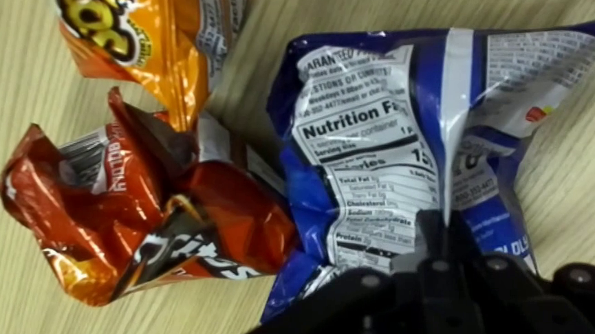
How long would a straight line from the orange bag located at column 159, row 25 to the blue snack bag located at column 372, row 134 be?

8.0 cm or so.

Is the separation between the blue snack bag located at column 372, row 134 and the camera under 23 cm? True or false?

true

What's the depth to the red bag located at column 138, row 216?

Its depth is about 22.4 cm.

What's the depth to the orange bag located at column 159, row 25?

The camera is 17.6 cm from the orange bag located at column 159, row 25.

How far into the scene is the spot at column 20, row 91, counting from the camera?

Maybe 27.6 cm.

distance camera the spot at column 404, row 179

Somewhere near 16.6 cm.

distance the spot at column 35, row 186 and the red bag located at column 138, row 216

Just about 4.0 cm.

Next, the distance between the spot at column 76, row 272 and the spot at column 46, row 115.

Estimated: 9.3 cm.

